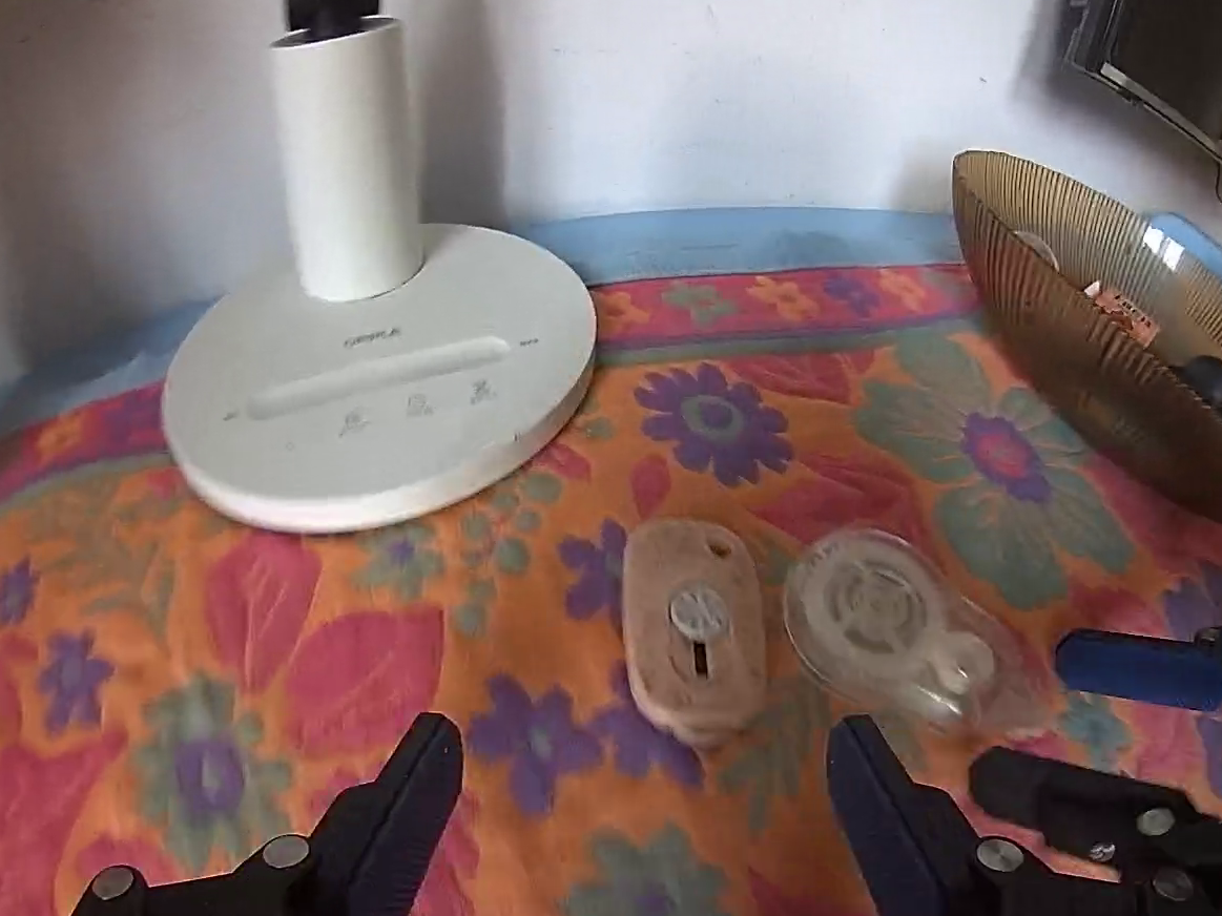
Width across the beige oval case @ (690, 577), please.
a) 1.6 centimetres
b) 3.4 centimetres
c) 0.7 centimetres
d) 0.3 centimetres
b) 3.4 centimetres
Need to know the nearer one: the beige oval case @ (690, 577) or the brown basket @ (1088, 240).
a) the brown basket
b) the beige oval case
b) the beige oval case
